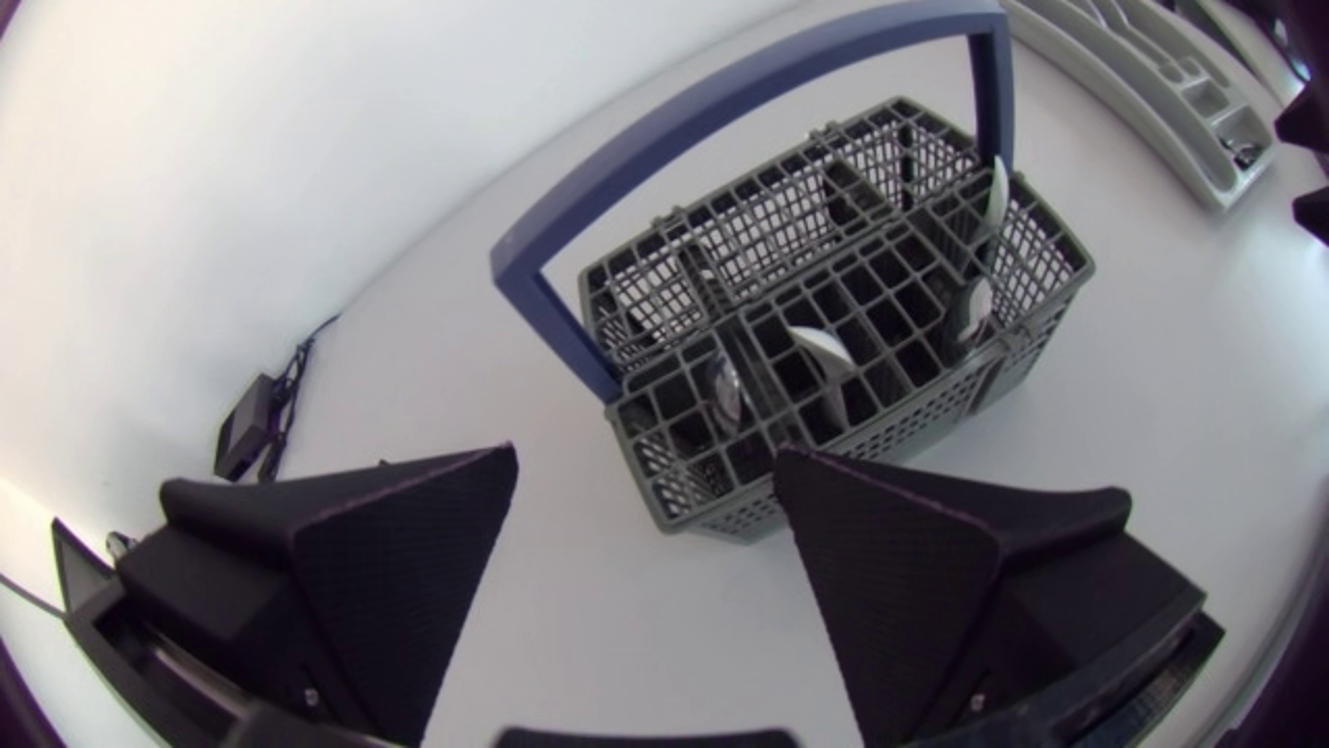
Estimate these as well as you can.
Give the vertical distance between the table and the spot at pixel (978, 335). 118 millimetres
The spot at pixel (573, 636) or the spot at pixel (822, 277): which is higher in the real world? the spot at pixel (822, 277)
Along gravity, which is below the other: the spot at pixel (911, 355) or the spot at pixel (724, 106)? the spot at pixel (911, 355)
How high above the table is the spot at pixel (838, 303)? 116 millimetres
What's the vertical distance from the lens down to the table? 284 millimetres
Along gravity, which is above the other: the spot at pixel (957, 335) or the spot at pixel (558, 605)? the spot at pixel (957, 335)
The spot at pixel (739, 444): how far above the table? 117 millimetres
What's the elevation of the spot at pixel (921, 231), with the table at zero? 119 millimetres
